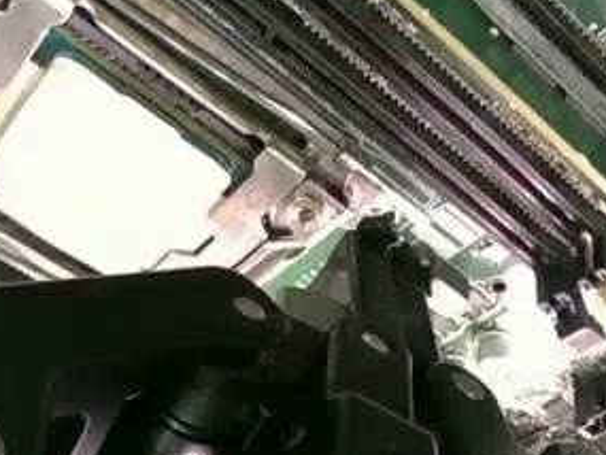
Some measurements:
Q: Along the viewing direction, how far away is the spot at (530,111)? Roughly is fine. Reply in plain English.
A: About 113 mm.
Q: Depth of the spot at (101,177) from the viewer? Roughly is fine. Reply in plain English.
A: I'd estimate 164 mm.
Q: Estimate the camera's range to the cpu seen at (109,162). Roughly is fine. Reply in plain English.
A: That's 161 mm.
Q: The spot at (371,194) nearer to the lens than the spot at (532,118)?
A: Nope.
Q: Give the depth of the spot at (360,217) relative to the camera. Roughly is fine. Reply in plain English.
A: 168 mm or so.
